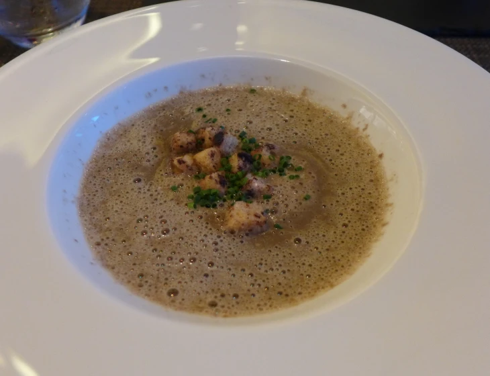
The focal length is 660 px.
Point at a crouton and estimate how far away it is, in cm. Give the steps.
Location: (246, 218)
Opposite edges: (226, 216), (266, 220)
Apparent size = √((266 - 226)² + (220 - 216)²) = 40 px
True size ≈ 1.7 cm
Depth = focal length · true size / apparent size = 660 · 1.7 / 40 = 28.1 cm
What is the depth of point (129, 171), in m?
0.310
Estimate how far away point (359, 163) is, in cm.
31.0
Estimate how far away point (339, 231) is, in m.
0.282
